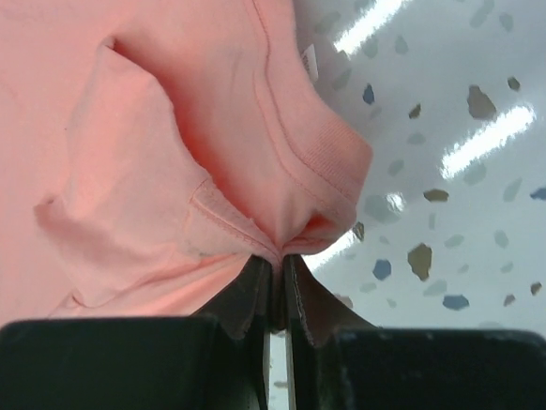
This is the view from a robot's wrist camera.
Query: What distance is there between the pink shirt @ 143,118 and the surface at 68,220?
Result: About 117 millimetres
Query: Which of the surface at 315,200 and the pink shirt @ 143,118 is at the greater distance from the camera?
Result: The pink shirt @ 143,118
Query: Is the surface at 57,301 at less than 900 millimetres from the camera? (Y/N)
Result: Y
Query: How far apart are the surface at 389,146 and the surface at 315,200 in real space, point to point?
Result: About 81 millimetres
Query: Between the surface at 122,130 and the surface at 57,301, how far is it?
Result: About 211 millimetres
Query: checking depth order, the surface at 301,137 or the surface at 187,138 nearer the camera?
Result: The surface at 301,137
